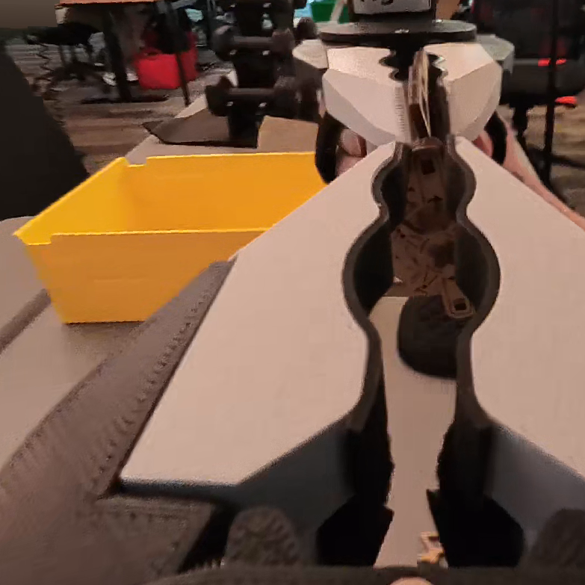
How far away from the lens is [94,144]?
3.696 m

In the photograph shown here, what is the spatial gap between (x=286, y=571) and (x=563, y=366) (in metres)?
0.040

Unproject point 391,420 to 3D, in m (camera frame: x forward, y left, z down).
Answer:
(0.473, -0.083, 0.094)

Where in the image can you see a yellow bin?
(149, 226)

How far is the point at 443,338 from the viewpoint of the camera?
0.516 meters

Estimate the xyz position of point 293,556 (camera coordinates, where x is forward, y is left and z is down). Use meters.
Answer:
(0.064, -0.002, 0.024)

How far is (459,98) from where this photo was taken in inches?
6.52

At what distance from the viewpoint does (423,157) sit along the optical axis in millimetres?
143

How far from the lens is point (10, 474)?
78mm

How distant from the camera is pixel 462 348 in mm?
79

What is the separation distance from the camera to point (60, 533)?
72 mm

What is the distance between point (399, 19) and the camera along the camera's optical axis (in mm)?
282
